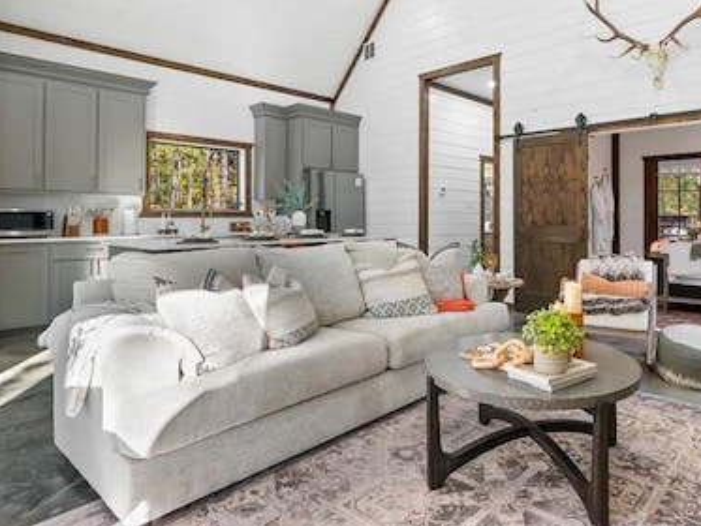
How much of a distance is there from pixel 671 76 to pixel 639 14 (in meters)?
0.74

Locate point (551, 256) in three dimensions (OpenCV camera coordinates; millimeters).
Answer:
(2285, -74, 5516)

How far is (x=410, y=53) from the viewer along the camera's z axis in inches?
275

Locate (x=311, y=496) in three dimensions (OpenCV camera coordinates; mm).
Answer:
(-134, 954, 2287)

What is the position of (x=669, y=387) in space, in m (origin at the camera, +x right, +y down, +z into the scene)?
(2.14, 0.84, 3.19)

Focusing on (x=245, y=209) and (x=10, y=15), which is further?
(x=245, y=209)

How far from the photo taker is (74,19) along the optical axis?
5.99m

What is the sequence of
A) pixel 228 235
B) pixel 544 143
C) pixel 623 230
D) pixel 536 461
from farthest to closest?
pixel 623 230 → pixel 228 235 → pixel 544 143 → pixel 536 461

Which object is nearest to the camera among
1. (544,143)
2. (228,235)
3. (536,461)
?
(536,461)

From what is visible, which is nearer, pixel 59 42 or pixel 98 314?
pixel 98 314

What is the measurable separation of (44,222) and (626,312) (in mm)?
5576

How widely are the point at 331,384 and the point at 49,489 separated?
123cm

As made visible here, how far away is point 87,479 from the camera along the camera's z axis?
256cm

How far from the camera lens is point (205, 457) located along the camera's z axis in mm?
2306

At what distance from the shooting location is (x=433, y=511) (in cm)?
209

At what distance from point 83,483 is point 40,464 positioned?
363 mm

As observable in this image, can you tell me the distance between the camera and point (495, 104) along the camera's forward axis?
19.2ft

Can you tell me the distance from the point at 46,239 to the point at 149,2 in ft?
9.29

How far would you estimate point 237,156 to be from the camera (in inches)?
297

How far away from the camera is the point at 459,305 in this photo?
362 cm

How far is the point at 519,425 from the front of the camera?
2.34m

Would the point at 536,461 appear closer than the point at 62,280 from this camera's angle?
Yes

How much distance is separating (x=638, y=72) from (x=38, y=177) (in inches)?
241
